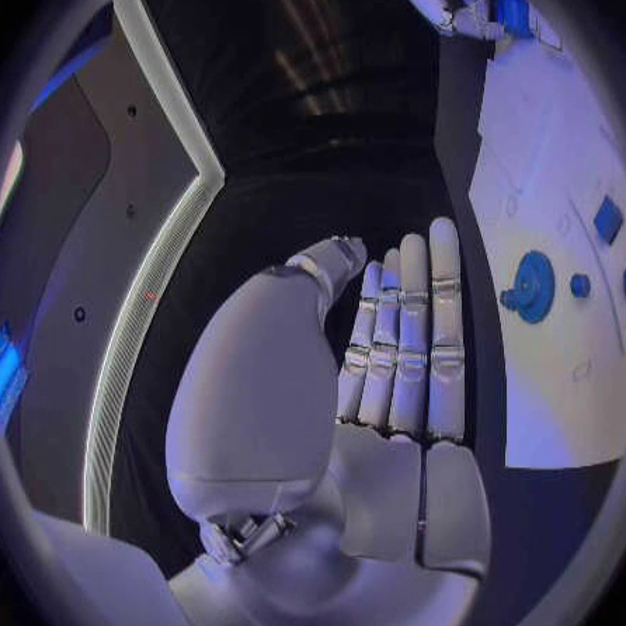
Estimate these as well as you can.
> How far are the surface at x=274, y=167 and the surface at x=237, y=155 from each other in m? Leave out the unit.
0.51
> What's the camera's distance to the surface at x=239, y=181 in m? Leave out the unit.
1.38
> Which one is closer to the lens, the surface at x=237, y=155 or the surface at x=295, y=159, in this image?
surface at x=295, y=159
> Along the viewing direction, how far away is the surface at x=270, y=145 in m? Leave out the unit.
1.23
> Any idea how far the surface at x=178, y=180 is from the surface at x=270, y=145 in m? Leave out the unit.
0.81
> depth of the surface at x=178, y=180
(Unit: m) Leave out the unit.
1.23
> Out of the surface at x=302, y=132 and the surface at x=274, y=167, which one is the farther away?
surface at x=274, y=167
